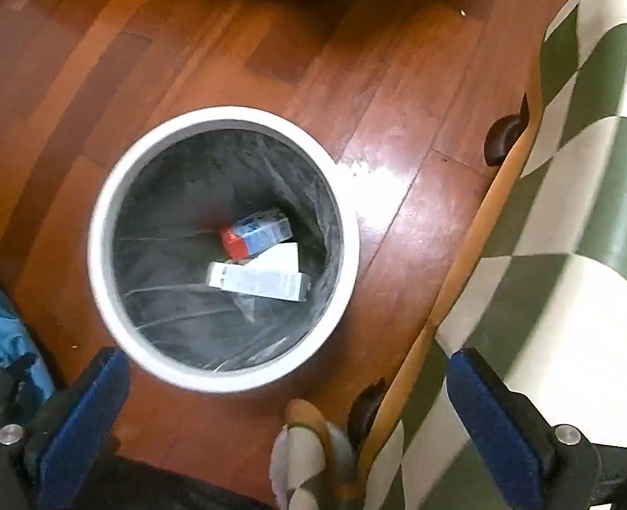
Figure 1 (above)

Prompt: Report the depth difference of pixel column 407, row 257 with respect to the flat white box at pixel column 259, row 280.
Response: by 83 mm

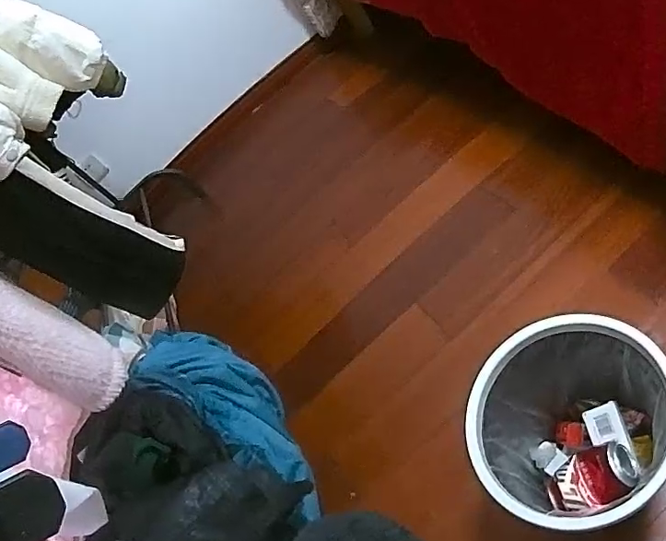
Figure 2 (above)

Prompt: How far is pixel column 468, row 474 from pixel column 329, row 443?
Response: It comes to 285 mm.

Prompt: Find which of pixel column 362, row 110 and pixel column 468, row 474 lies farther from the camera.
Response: Probably pixel column 362, row 110.

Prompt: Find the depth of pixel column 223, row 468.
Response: Depth: 796 mm.

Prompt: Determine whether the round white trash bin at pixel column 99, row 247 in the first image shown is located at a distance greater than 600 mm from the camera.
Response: No

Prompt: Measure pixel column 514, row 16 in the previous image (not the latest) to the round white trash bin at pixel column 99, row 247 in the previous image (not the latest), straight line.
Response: Straight line: 806 mm.

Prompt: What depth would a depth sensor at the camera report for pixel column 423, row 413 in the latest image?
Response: The depth is 972 mm.

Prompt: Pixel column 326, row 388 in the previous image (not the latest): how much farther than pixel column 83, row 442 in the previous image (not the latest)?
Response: Something like 490 mm.

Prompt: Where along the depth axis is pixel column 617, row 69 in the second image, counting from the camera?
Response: Maybe 830 mm.

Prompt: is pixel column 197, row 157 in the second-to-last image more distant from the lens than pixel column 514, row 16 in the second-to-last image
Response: No

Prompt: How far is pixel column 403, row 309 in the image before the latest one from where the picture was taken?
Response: 562 mm or so.

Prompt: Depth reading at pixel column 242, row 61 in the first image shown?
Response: It's roughly 653 mm from the lens.

